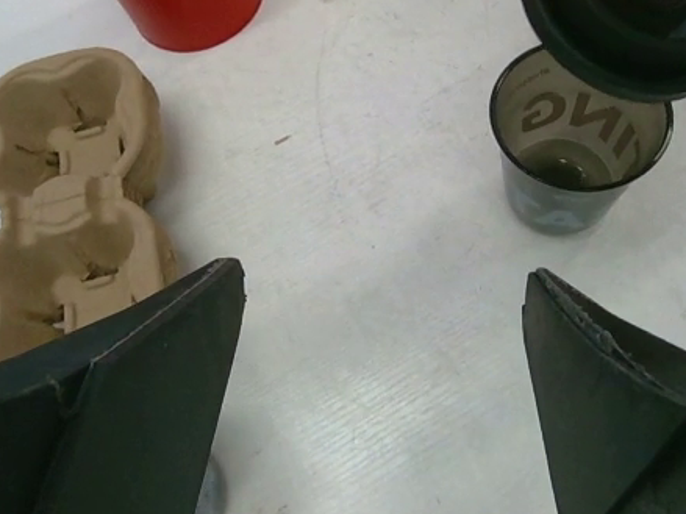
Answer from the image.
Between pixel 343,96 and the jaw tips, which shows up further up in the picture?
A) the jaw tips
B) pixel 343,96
B) pixel 343,96
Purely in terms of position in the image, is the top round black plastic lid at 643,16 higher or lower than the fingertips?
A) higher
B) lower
A) higher
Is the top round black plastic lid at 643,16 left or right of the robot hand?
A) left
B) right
B) right
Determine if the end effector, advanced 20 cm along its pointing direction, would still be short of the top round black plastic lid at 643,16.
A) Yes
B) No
B) No
